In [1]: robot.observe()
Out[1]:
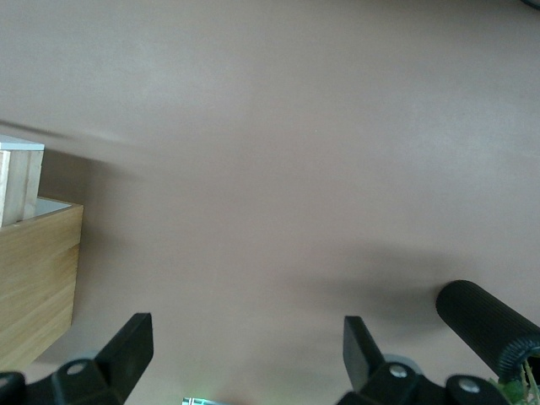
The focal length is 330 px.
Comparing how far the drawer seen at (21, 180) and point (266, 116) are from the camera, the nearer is the drawer seen at (21, 180).
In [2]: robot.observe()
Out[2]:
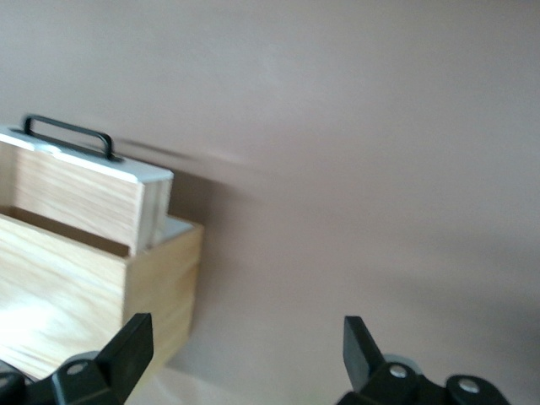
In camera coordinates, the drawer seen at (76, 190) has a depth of 21.1 inches.
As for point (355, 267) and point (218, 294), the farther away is point (218, 294).
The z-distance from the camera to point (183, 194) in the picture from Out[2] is 24.2 inches.
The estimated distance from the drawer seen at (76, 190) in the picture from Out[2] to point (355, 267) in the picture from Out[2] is 18.8 inches.
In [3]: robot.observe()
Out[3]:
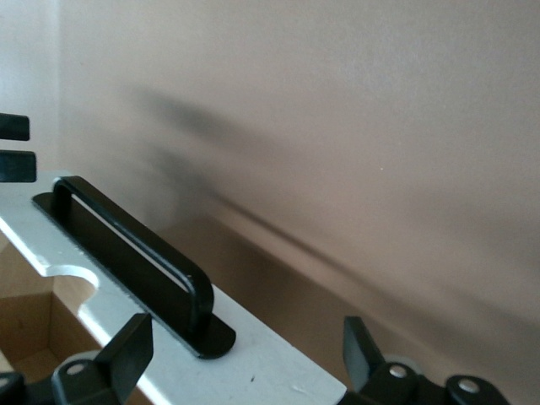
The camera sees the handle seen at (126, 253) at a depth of 8.7 inches.
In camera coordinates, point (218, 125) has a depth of 13.5 inches.
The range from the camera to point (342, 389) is 7.2 inches.
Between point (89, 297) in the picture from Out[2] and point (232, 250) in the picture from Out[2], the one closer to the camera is point (89, 297) in the picture from Out[2].
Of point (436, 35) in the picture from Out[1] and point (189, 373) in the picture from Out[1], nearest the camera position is point (436, 35) in the picture from Out[1].
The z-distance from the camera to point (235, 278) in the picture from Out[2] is 24.2 inches.
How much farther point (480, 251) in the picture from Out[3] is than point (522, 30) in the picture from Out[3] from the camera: 1.3 inches.
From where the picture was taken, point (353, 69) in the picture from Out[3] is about 10.0 inches away.
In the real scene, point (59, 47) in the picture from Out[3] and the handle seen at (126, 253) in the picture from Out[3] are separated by 17.5 inches, point to point.
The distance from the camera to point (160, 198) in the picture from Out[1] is 23.7 inches.
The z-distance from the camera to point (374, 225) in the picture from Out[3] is 10.6 inches.
